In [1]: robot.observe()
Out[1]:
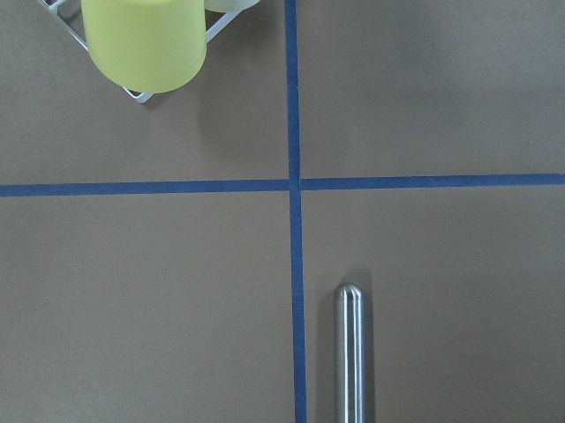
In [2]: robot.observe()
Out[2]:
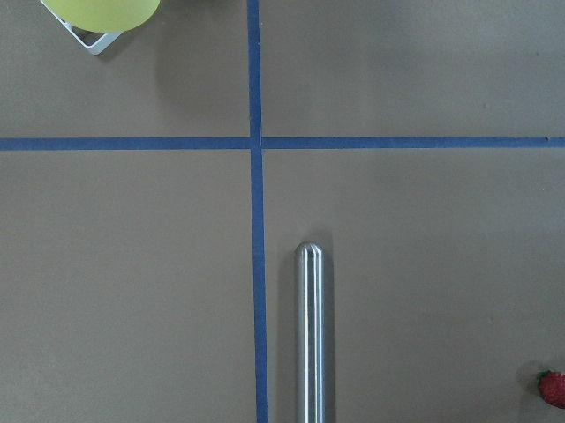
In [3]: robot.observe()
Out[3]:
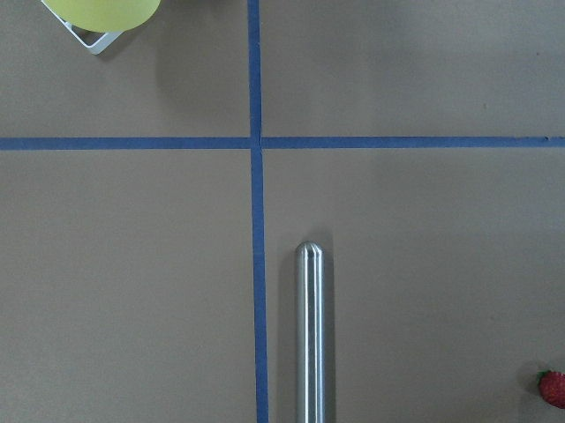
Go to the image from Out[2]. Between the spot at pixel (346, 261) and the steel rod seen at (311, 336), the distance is 0.070 m.
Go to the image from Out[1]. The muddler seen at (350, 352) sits 0.344 m from the camera.
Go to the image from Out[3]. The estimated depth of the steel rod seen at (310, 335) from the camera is 0.344 m.
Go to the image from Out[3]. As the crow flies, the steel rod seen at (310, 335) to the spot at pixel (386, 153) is 0.169 m.
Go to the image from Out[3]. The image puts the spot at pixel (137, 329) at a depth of 0.335 m.
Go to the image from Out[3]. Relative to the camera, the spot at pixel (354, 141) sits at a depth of 0.356 m.
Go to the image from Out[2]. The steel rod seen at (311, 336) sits 0.344 m from the camera.
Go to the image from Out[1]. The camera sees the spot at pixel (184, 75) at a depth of 0.266 m.
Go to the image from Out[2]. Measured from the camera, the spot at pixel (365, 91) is 0.357 m away.
